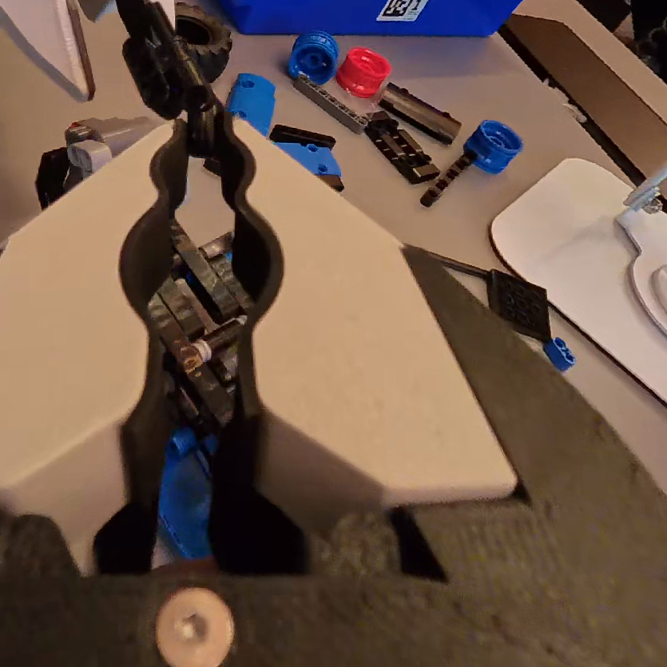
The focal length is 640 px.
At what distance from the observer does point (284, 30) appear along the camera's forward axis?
42.4cm

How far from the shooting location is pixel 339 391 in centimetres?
7.8

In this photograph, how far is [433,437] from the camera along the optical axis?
0.076 m

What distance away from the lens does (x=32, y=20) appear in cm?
13.9

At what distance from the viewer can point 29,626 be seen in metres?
0.052

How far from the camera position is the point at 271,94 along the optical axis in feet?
1.216

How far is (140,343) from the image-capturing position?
0.078 metres

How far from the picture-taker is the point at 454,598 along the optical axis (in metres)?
0.061

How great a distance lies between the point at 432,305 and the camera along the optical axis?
0.091 metres
